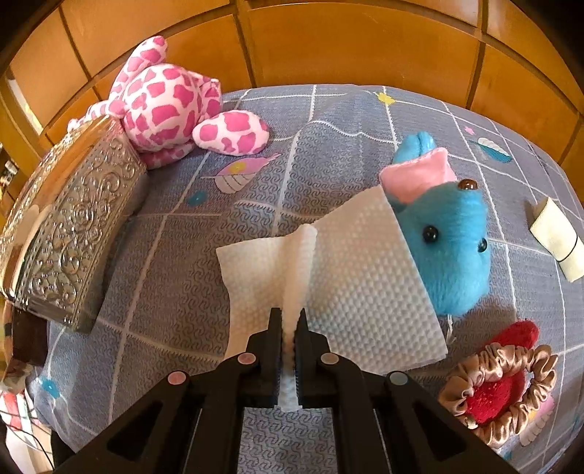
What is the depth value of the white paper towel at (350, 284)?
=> 0.104 meters
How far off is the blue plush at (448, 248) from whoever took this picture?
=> 0.080 meters
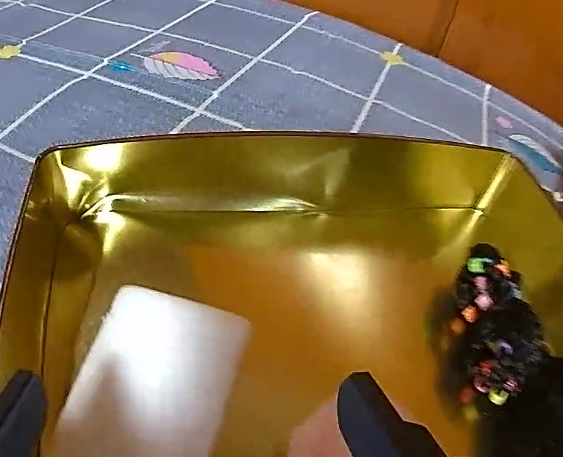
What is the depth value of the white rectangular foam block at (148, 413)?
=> 0.146 meters
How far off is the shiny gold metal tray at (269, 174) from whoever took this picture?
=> 0.239 meters
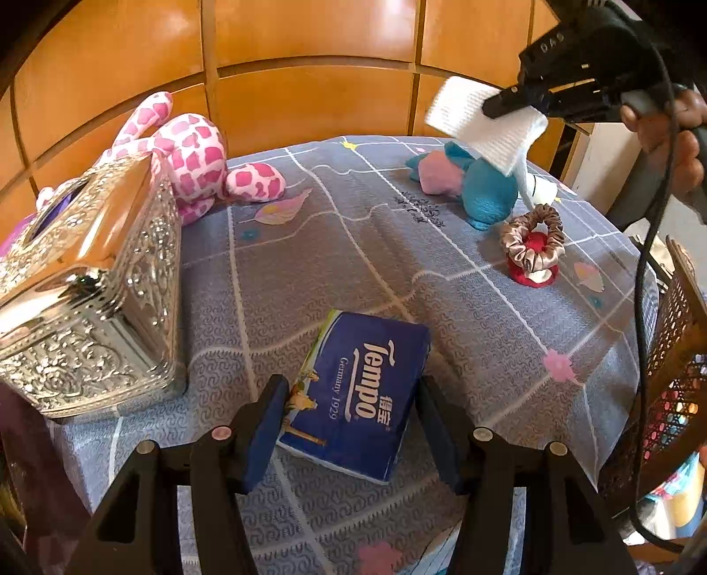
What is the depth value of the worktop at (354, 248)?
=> 0.217 meters
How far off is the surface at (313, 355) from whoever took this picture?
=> 0.122 meters
